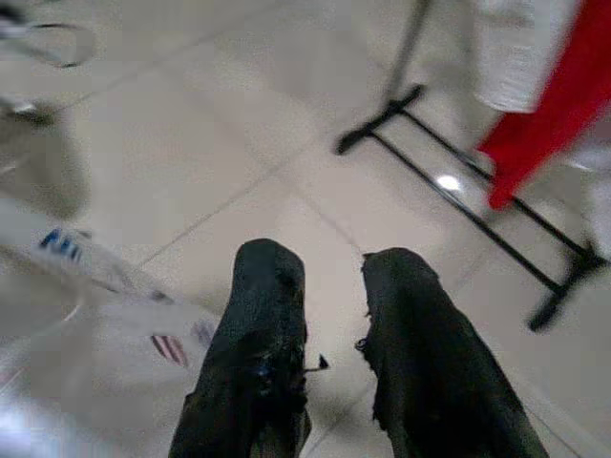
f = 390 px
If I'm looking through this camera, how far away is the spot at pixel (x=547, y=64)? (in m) 0.610
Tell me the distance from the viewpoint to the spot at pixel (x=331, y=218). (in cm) 95.6
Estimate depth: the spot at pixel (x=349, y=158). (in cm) 103.9
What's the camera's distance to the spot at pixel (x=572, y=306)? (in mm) 909
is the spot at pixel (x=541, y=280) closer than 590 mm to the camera No
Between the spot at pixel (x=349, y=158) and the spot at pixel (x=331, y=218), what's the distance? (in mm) 191
